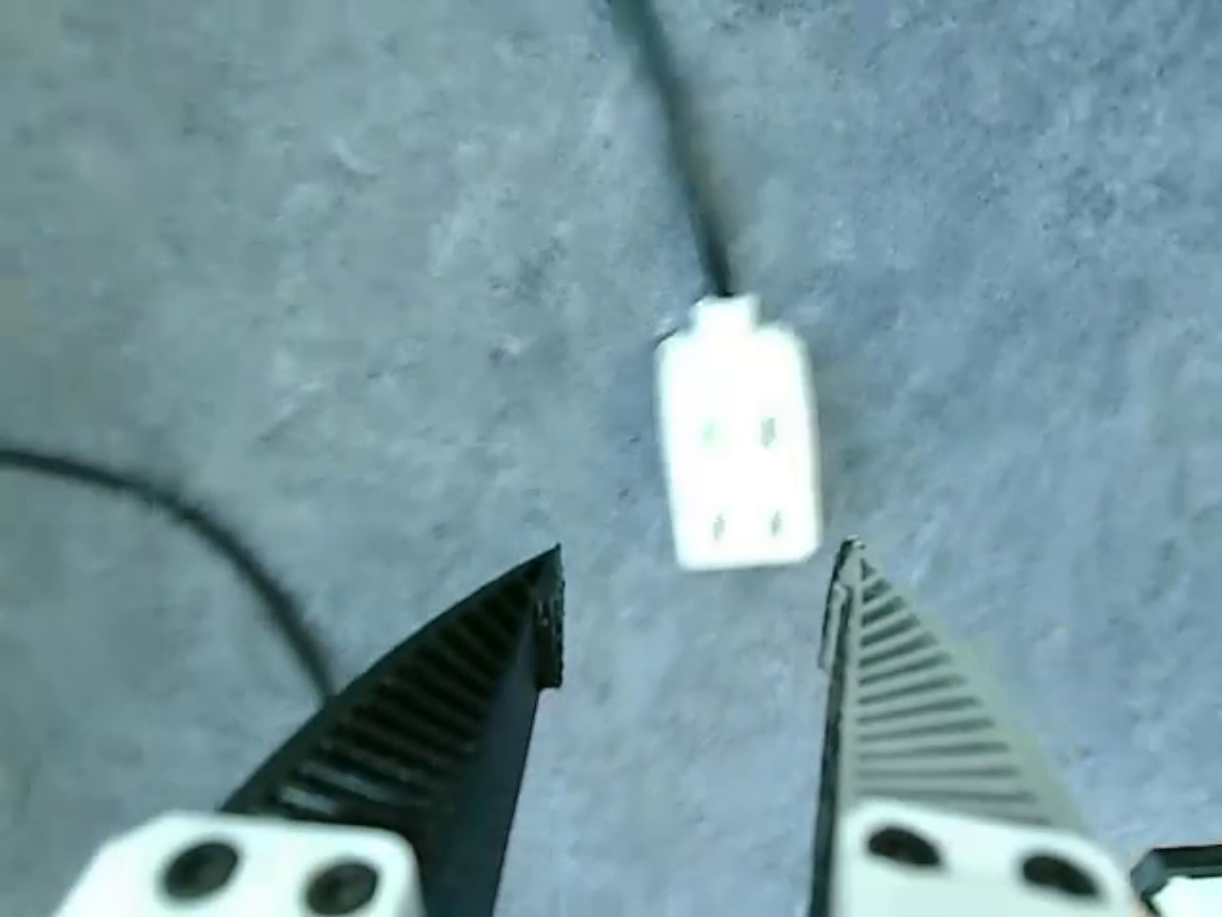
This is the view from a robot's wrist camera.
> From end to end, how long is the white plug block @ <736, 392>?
5.7cm
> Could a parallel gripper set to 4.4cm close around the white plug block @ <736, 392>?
yes
